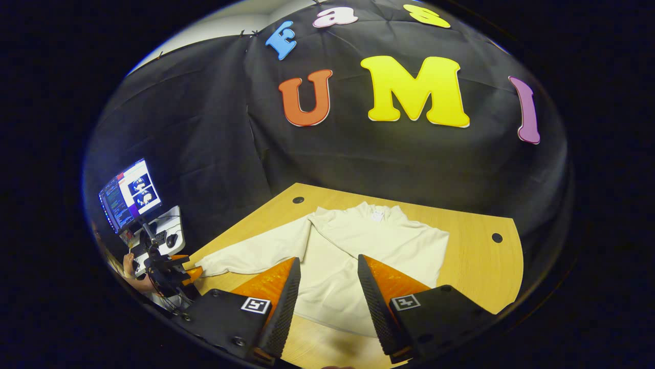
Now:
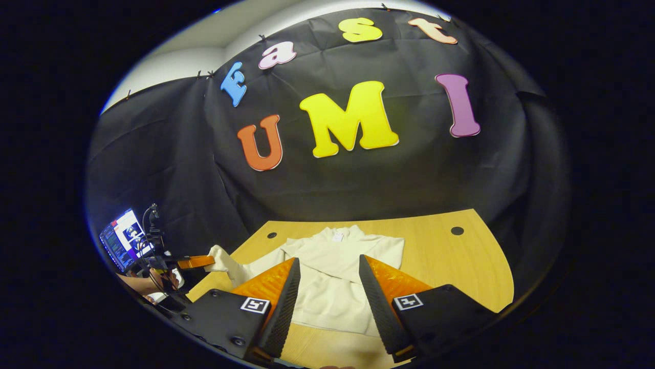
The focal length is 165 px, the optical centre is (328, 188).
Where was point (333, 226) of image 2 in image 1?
[372, 202]
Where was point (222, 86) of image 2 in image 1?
[267, 42]
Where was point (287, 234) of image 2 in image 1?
[317, 202]
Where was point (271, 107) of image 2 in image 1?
[324, 62]
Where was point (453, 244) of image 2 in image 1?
[492, 251]
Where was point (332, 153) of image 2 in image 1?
[392, 119]
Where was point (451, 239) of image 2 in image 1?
[491, 245]
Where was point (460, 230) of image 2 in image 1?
[499, 238]
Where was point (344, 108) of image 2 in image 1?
[414, 75]
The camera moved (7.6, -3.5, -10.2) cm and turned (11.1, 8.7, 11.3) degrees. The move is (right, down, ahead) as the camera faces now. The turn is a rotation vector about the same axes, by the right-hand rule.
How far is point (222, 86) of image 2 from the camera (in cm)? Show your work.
Match in image 1: (267, 42)
Lens distortion: too large to triangulate
Depth by eye ≈ 69.4 cm
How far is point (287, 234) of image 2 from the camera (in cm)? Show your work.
Match in image 1: (317, 202)
Lens distortion: too large to triangulate
Depth by eye ≈ 76.8 cm
